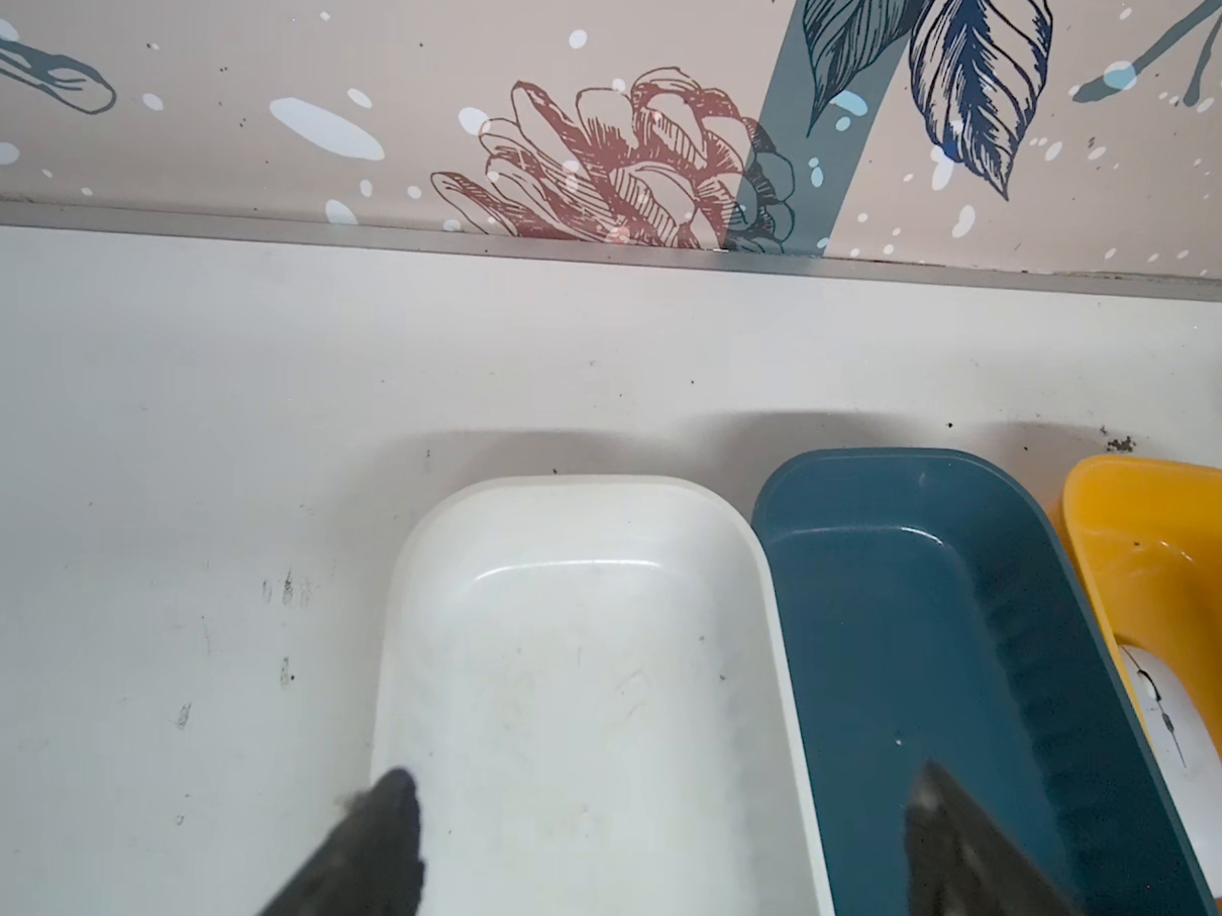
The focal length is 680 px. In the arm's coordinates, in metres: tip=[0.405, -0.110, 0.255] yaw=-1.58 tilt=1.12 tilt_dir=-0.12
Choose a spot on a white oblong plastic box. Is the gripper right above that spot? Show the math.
White oblong plastic box: at (587, 719)
Spot straight below the gripper: (539, 897)
Error right in the picture ≈ 0.015 m
Error up in the picture ≈ 0.066 m
Picture right, in the arm's axes = (cos(yaw), sin(yaw)) = (cos(-1.58), sin(-1.58)) = (-0.009, -1.000)
Picture up, in the arm's axes = (-sin(yaw), cos(yaw)) = (1.000, -0.009)
Move = error right * picture right + error up * picture up = 0.015 * (-0.009, -1.000) + 0.066 * (1.000, -0.009) = (0.066, -0.016) m
New position = tip + move = (0.405, -0.110) + (0.066, -0.016) = (0.471, -0.126) m
Distance to move = sqrt(0.066^2 + (-0.016)^2) = 0.068 m
Lined up (within 0.02 m)? 0.068 >= 0.02, so no
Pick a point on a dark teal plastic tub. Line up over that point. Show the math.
Dark teal plastic tub: at (943, 639)
Spot straight below the gripper: (539, 897)
Error right in the picture ≈ 0.210 m
Error up in the picture ≈ 0.113 m
Picture right, in the arm's axes = (cos(yaw), sin(yaw)) = (cos(-1.58), sin(-1.58)) = (-0.009, -1.000)
Picture up, in the arm's axes = (-sin(yaw), cos(yaw)) = (1.000, -0.009)
Move = error right * picture right + error up * picture up = 0.210 * (-0.009, -1.000) + 0.113 * (1.000, -0.009) = (0.111, -0.211) m
New position = tip + move = (0.405, -0.110) + (0.111, -0.211) = (0.516, -0.321) m
Distance to move = sqrt(0.111^2 + (-0.211)^2) = 0.238 m
Lined up before moving (within 0.02 m)? 0.238 >= 0.02, so no
